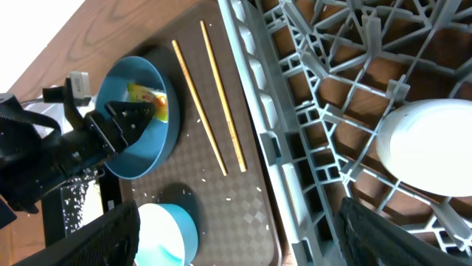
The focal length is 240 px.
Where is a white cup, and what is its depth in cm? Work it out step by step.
Location: (428, 148)
Endpoints: (423, 100), (423, 190)
Size in the image = 190 - 100 = 90 px
Real size ~ 5.6 cm
Depth = focal length * real size / size in the image = 240 * 5.6 / 90 = 14.9 cm
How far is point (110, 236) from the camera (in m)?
0.077
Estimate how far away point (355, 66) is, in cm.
25.5
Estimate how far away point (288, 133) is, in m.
0.252
